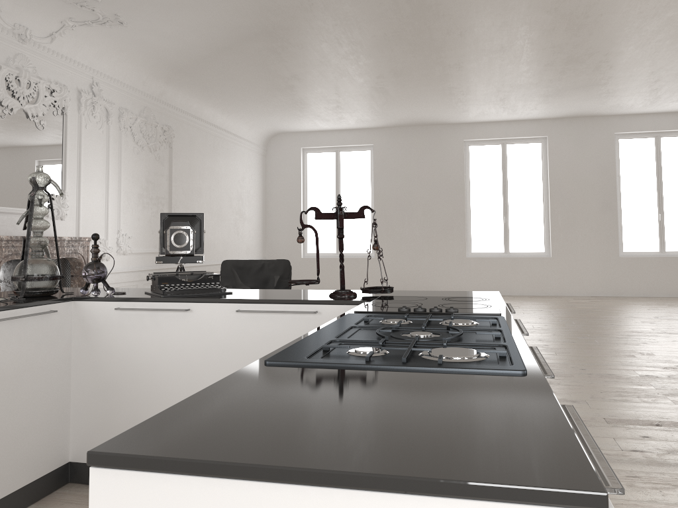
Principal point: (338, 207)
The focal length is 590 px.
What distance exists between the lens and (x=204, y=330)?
8.82 feet

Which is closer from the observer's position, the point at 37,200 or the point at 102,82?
the point at 37,200

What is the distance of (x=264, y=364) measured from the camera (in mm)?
1197

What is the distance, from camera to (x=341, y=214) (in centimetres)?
278

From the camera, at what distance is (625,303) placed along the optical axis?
1071 centimetres

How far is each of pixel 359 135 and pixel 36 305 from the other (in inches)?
448

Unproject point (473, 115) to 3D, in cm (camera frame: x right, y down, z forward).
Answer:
(283, -193, 1230)

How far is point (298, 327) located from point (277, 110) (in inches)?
372

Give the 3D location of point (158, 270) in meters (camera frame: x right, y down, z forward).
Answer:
(-2.83, 1.00, 9.17)

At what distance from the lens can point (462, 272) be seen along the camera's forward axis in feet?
42.5

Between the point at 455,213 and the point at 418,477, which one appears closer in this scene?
the point at 418,477

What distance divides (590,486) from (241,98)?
10607 millimetres

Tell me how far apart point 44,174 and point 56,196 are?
4496mm

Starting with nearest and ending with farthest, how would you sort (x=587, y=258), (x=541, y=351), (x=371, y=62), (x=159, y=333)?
(x=159, y=333) < (x=541, y=351) < (x=371, y=62) < (x=587, y=258)

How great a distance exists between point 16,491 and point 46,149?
5177mm

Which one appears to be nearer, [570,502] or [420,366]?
[570,502]

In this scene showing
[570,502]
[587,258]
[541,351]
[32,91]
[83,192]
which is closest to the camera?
[570,502]

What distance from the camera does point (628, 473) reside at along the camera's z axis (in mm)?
2861

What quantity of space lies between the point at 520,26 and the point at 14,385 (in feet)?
22.1

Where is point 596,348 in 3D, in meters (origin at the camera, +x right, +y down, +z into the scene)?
(2.75, 1.51, 6.25)

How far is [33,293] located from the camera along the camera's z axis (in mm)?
2826

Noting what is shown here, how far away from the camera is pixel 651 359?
18.5ft

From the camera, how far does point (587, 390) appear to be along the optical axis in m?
4.47
